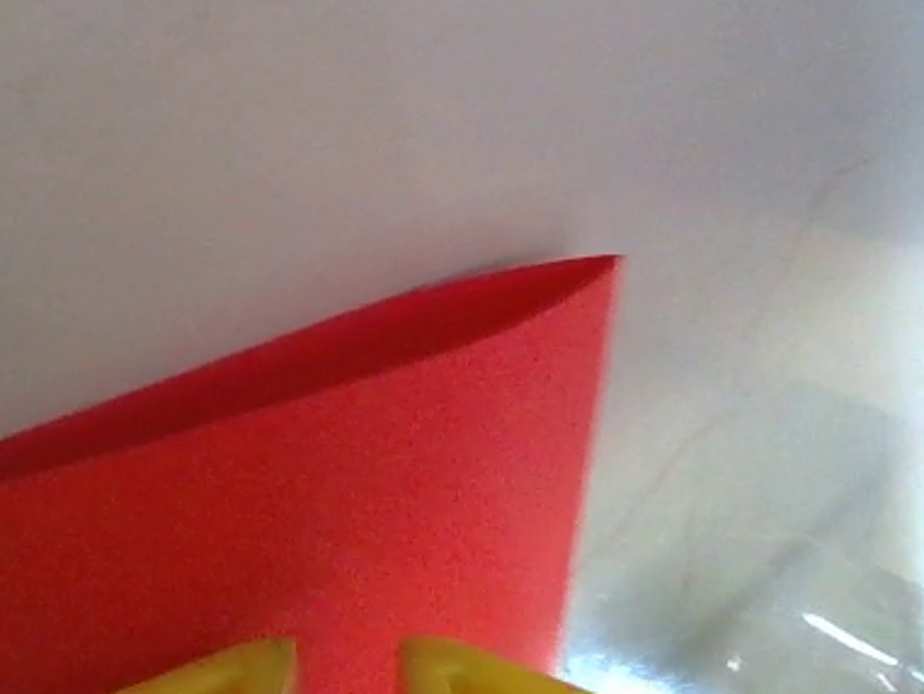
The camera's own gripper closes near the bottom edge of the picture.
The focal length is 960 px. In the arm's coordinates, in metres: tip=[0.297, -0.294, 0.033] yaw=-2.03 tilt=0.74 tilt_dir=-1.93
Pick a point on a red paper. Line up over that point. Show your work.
Red paper: at (360, 484)
Going straight down, the gripper lands at: (255, 615)
Gap right in the image ≈ 0.015 m
Gap up in the image ≈ 0.011 m
Image right, in the arm's axes = (cos(yaw), sin(yaw)) = (cos(-2.03), sin(-2.03)) = (-0.443, -0.896)
Image up, in the arm's axes = (-sin(yaw), cos(yaw)) = (0.896, -0.443)
Move = gap right × image right + gap up × image up = 0.015 × (-0.443, -0.896) + 0.011 × (0.896, -0.443) = (0.003, -0.018) m
Target = tip + move = (0.297, -0.294) + (0.003, -0.018) = (0.300, -0.312) m
Distance to move = √(0.003² + (-0.018)²) = 0.018 m
Lined up to begin with (within 0.02 m)? 0.018 < 0.02, so yes
